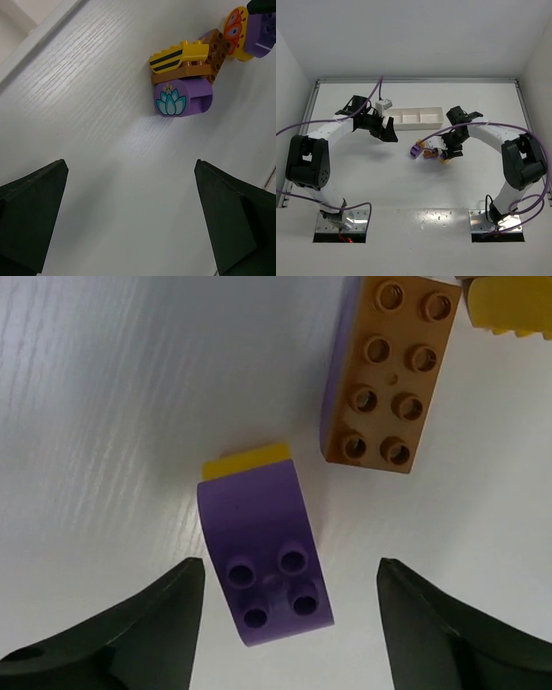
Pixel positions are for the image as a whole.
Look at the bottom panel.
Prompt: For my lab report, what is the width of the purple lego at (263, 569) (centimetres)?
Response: 3.0 centimetres.

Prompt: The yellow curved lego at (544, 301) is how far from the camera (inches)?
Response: 4.8 inches.

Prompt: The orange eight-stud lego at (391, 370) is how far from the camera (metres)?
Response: 0.148 metres.

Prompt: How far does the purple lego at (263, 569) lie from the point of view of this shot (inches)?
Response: 5.4 inches.

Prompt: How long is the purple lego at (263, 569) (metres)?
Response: 0.054 metres.

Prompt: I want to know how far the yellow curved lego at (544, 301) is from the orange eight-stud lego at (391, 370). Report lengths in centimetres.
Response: 4.6 centimetres.

